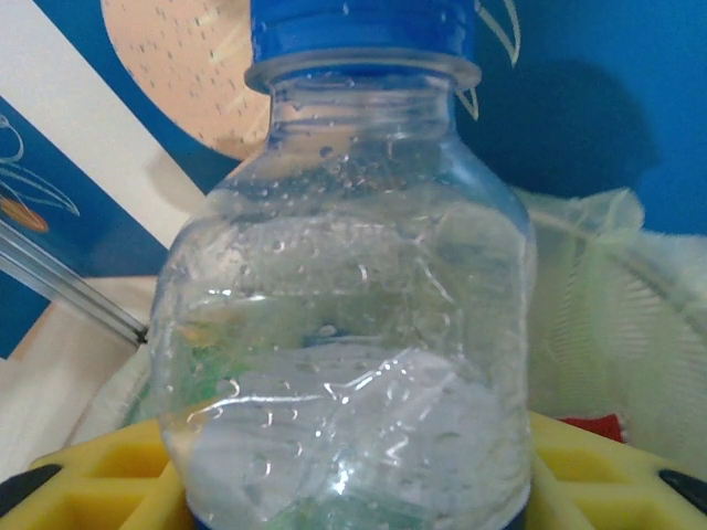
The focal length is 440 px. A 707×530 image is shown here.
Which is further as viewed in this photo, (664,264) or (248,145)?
(248,145)

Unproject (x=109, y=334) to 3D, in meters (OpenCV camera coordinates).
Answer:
(-0.412, 0.118, 0.735)

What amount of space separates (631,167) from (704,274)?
144 millimetres

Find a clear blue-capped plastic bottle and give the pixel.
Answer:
(354,277)

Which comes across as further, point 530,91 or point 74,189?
point 74,189

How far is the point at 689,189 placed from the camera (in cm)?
25.5

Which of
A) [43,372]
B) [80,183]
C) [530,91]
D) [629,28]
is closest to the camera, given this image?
[629,28]

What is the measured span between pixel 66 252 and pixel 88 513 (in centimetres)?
64.9

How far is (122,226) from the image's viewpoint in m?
0.496

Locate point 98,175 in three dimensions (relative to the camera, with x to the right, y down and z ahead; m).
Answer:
(-0.248, -0.089, 0.423)

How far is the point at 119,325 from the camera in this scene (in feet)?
2.401

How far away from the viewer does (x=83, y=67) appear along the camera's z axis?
31.5cm

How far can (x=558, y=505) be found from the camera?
0.181 feet

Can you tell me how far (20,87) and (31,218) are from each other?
247 millimetres

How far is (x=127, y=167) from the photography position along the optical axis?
39.9 centimetres

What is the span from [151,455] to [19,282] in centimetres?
70.7

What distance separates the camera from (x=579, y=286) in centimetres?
18.2

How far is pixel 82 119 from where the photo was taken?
14.27 inches
